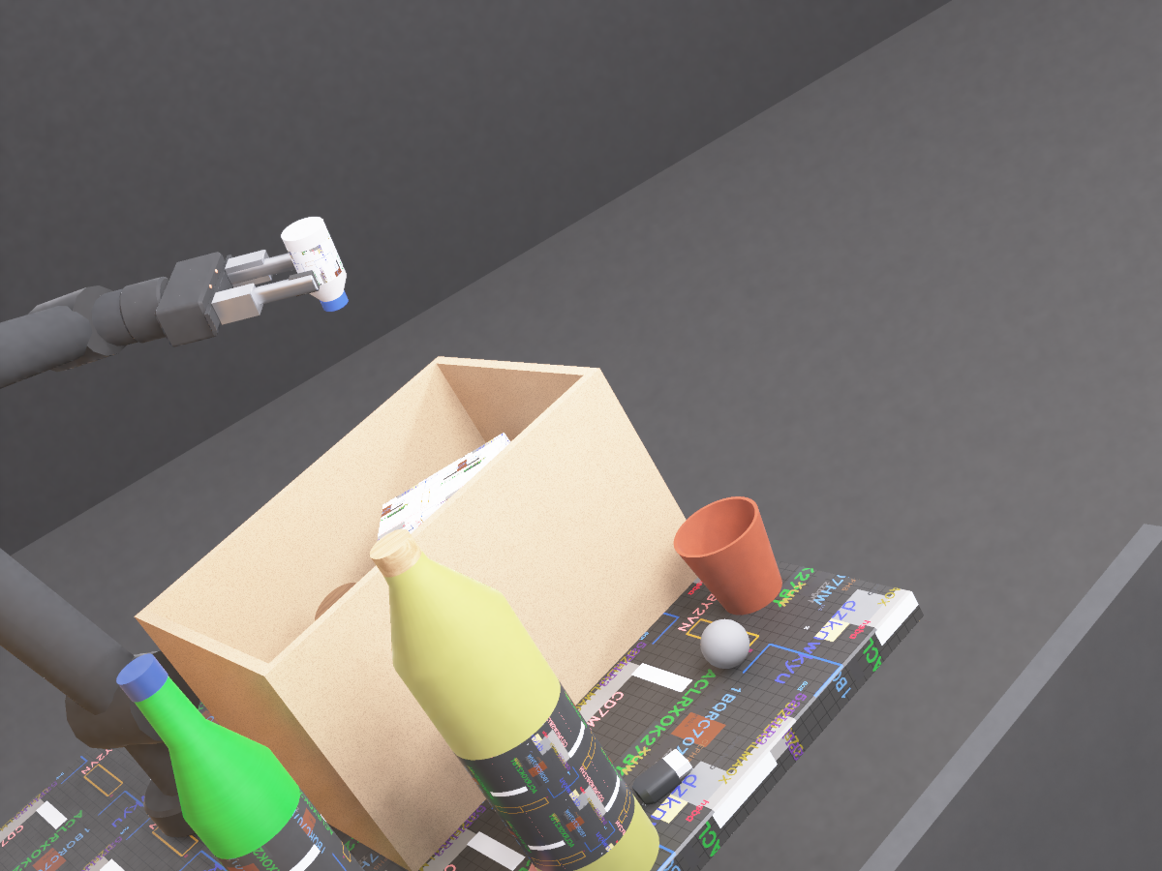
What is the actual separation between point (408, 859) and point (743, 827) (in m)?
0.896

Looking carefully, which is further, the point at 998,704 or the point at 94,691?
the point at 94,691

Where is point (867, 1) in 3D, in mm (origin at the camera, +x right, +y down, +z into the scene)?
(779, -1182, 4315)

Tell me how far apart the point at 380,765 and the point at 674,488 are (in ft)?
5.541

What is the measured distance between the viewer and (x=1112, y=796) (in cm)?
99.3

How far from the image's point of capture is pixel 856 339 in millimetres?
3019

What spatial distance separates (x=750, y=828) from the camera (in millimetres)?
2059

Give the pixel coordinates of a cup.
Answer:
[735, 565]

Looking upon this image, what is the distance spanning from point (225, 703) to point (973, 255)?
2.103 metres

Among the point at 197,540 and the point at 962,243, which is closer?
the point at 962,243

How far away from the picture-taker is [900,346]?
291.3 centimetres

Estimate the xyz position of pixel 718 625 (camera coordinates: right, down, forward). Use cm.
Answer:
(11.1, 15.3, 127.2)

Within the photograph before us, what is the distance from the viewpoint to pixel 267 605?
1.444 meters

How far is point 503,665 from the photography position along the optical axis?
1.044 m

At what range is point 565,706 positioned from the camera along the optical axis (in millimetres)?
1090

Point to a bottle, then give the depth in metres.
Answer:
(233, 786), 1.108 metres

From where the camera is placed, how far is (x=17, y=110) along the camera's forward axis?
3948 millimetres

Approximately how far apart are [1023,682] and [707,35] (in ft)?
11.551

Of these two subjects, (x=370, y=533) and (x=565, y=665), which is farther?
(x=370, y=533)
